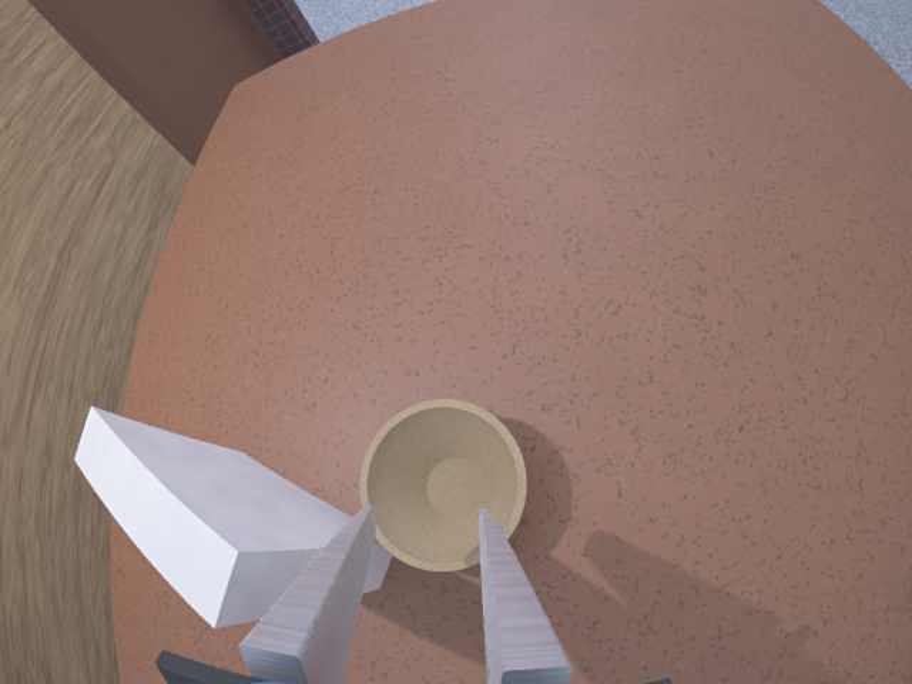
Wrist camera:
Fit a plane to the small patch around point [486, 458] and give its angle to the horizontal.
about 49 deg

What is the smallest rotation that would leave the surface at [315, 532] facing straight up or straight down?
about 90 deg

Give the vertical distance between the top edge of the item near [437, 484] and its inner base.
about 1.3 inches

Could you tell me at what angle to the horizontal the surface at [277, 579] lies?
about 90 deg

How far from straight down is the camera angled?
about 28 deg

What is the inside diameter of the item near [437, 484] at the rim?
about 3.4 inches

